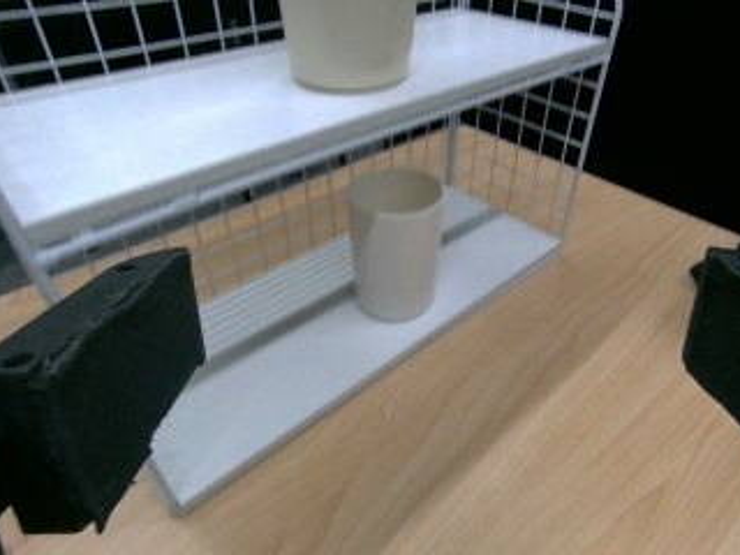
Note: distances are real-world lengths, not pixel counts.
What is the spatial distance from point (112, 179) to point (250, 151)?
2.21 inches

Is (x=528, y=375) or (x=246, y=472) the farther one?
(x=528, y=375)

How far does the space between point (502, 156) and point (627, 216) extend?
186 millimetres

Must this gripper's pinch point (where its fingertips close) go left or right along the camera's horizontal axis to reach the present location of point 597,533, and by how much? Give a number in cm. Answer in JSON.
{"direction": "right", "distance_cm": 11.6}

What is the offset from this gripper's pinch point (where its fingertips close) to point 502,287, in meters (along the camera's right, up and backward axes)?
(0.102, -0.007, -0.333)

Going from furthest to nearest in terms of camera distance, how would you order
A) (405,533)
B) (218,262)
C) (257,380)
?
(218,262) > (257,380) > (405,533)

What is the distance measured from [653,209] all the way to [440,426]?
0.40m

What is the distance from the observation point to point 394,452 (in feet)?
1.08

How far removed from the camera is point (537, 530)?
0.29 metres

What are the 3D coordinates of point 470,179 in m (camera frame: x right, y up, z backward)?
(0.126, 0.122, -0.616)

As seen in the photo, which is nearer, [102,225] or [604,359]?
[102,225]

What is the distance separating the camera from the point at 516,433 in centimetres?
33.8

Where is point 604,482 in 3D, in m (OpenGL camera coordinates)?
(0.150, -0.131, -0.308)

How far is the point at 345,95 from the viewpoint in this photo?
27.3 centimetres

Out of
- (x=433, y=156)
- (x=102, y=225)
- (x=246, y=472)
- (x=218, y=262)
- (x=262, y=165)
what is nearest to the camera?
(x=102, y=225)

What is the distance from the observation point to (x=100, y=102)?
0.905 feet

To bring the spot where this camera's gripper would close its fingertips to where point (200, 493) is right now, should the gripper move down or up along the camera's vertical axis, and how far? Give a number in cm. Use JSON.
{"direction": "down", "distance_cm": 12.4}

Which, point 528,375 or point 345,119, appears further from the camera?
point 528,375

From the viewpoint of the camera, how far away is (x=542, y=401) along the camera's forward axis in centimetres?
35.7

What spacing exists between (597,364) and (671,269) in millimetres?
168

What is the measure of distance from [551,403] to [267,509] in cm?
20.6

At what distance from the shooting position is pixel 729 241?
19.99 inches

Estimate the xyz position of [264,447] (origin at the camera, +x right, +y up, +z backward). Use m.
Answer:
(-0.065, -0.107, -0.320)

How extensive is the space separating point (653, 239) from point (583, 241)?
0.08 metres

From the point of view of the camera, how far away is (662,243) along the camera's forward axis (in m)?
0.51

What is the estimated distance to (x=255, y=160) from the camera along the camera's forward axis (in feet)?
0.75

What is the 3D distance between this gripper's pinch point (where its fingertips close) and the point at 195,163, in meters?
0.15
